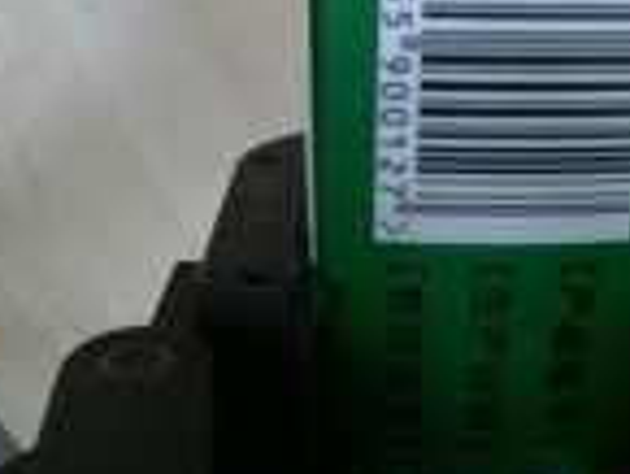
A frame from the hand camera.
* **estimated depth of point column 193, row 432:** 7 centimetres
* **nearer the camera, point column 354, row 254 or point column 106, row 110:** Point column 354, row 254
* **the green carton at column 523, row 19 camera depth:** 7 centimetres
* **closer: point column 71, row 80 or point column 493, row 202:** Point column 493, row 202
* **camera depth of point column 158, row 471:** 6 centimetres
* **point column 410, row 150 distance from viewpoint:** 8 centimetres
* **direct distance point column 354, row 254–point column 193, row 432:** 2 centimetres
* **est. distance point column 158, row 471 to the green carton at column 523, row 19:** 4 centimetres
